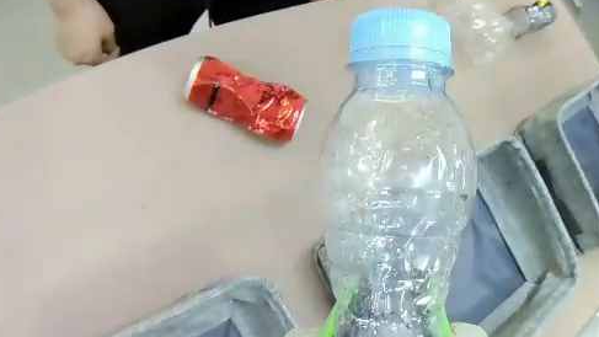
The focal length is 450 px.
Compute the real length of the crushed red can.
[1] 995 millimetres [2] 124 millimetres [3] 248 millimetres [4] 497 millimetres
2
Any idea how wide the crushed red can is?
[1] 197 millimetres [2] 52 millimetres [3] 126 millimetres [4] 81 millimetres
2
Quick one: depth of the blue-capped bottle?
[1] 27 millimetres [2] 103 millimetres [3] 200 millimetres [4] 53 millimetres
2
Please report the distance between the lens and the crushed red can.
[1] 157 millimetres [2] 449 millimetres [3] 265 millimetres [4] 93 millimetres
2
